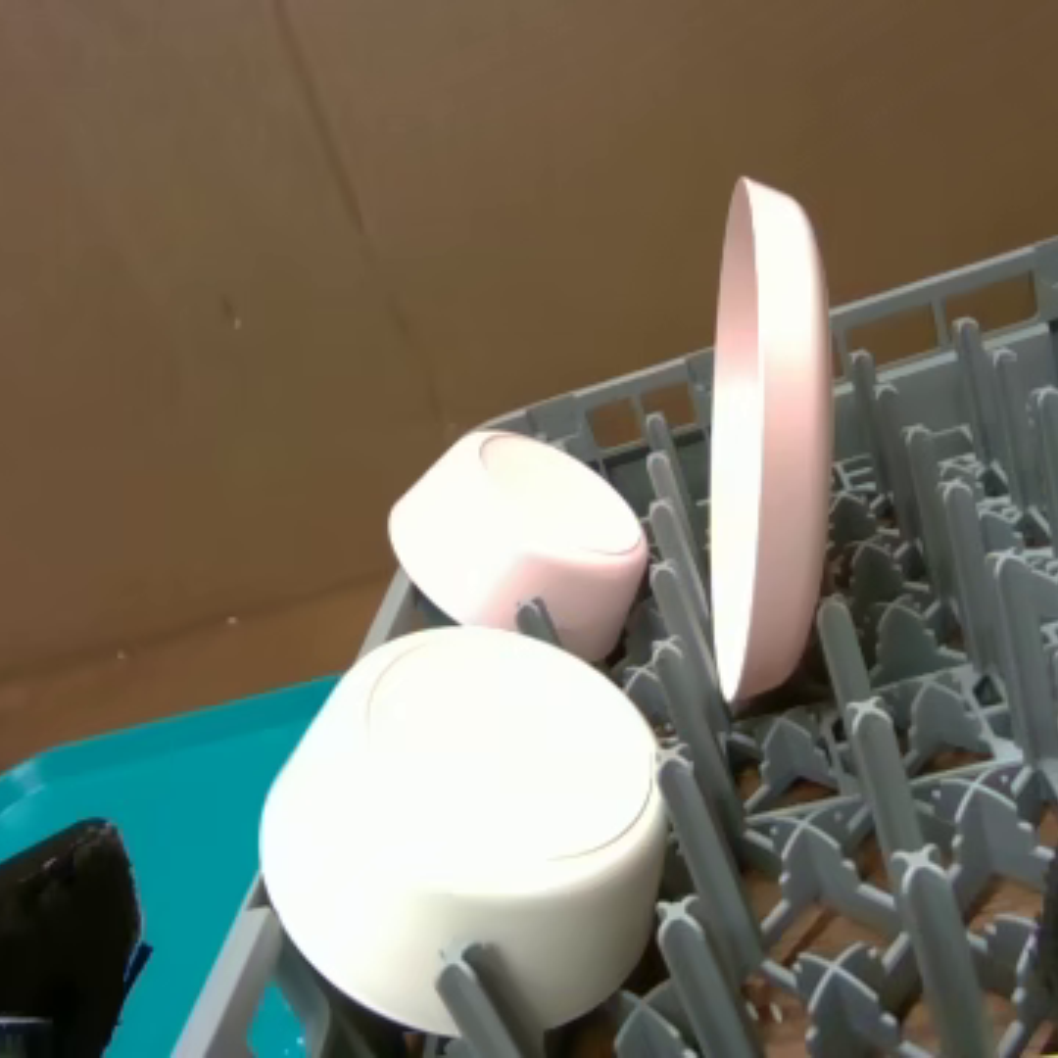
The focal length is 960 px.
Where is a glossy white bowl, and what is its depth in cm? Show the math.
Position in the image: (465, 812)
Opposite edges: (309, 729), (646, 943)
Size in pixels = √((646 - 309)² + (943 - 729)²) = 399 px
True size ≈ 10.7 cm
Depth = focal length × true size / size in pixels = 960 × 10.7 / 399 = 25.7 cm
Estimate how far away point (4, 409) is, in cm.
63.9
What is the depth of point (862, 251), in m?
0.557
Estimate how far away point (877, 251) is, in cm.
55.7
